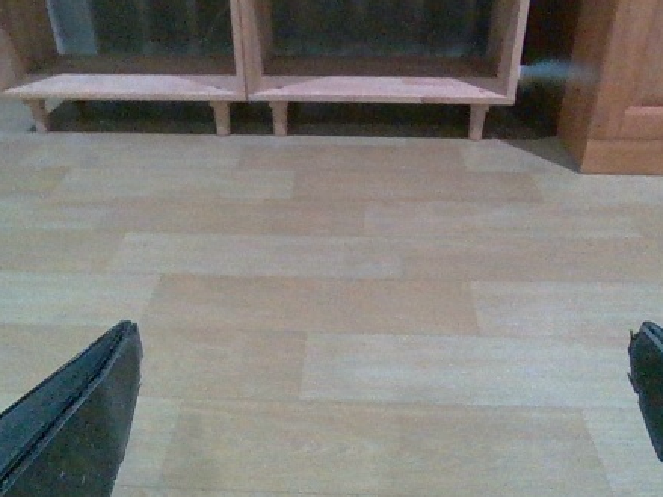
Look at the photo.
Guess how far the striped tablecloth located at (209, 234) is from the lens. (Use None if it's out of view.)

None

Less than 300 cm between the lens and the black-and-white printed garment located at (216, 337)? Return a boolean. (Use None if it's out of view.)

None

